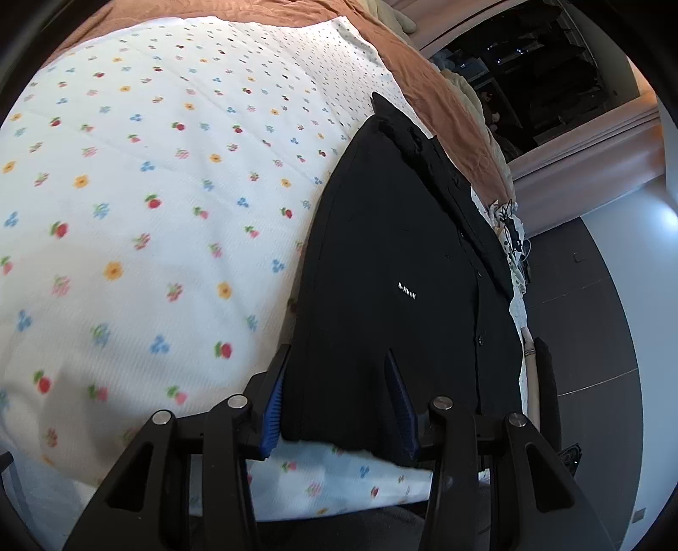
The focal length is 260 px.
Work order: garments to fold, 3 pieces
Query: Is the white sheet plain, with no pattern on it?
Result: No, it is printed with small fruits and flowers.
Query: In terms of depth, which comes first from the camera: the spot at pixel (348, 143) or the spot at pixel (322, 328)?
Result: the spot at pixel (322, 328)
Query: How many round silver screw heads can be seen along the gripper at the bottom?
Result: Four screw heads
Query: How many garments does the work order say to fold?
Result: 3 pieces
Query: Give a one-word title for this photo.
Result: Laundry
Query: The black shirt at (393, 263) vs the bed at (140, 221), which is nearer the lens?
Result: the bed
